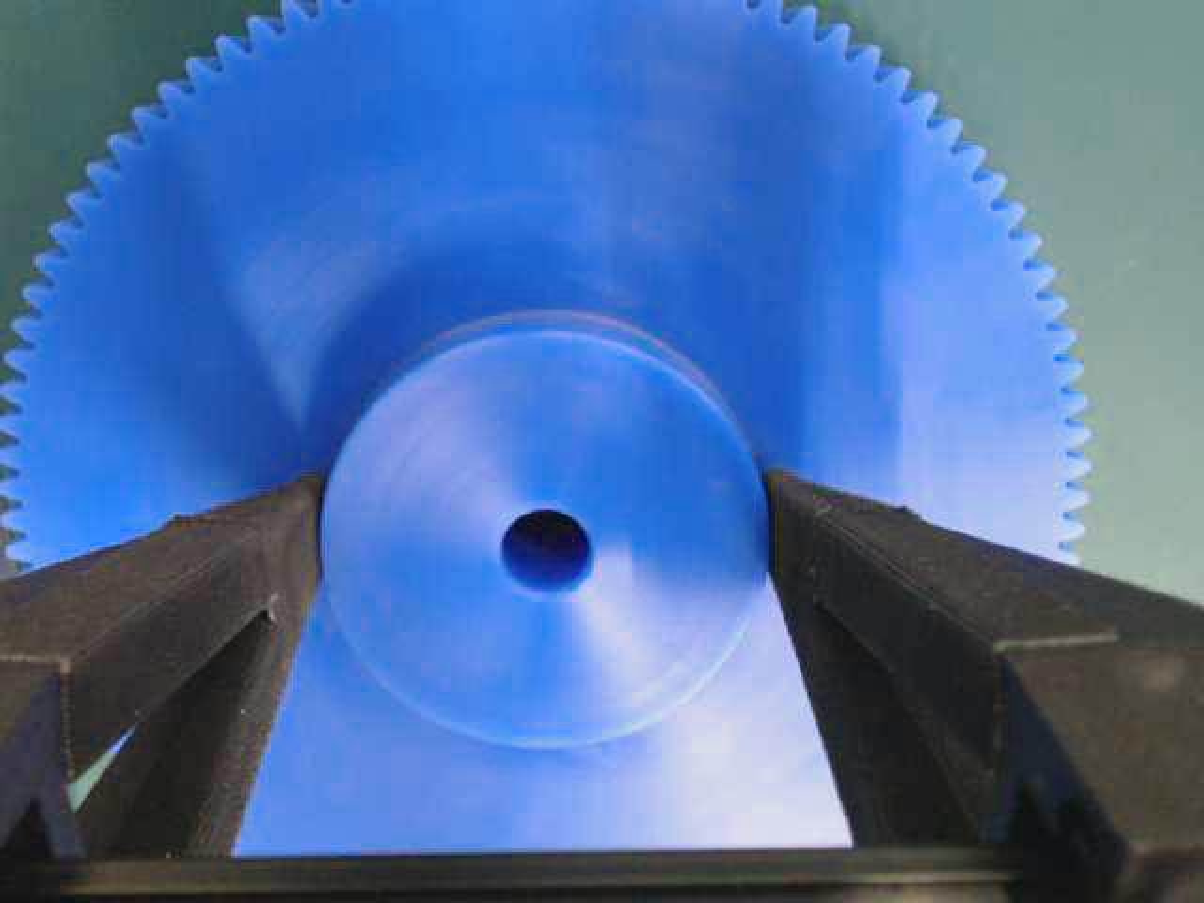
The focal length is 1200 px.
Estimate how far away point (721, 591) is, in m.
0.164
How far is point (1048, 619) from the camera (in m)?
0.102
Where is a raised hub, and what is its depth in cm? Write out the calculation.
Pixel: (548, 642)
Edge pixels: (322, 531), (766, 531)
Apparent size = 766 - 322 = 444 px
Real size ~ 6.0 cm
Distance = focal length * real size / apparent size = 1200 * 6.0 / 444 = 16.2 cm
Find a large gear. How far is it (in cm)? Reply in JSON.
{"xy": [567, 247], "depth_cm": 15.9}
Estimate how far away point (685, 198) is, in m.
0.158
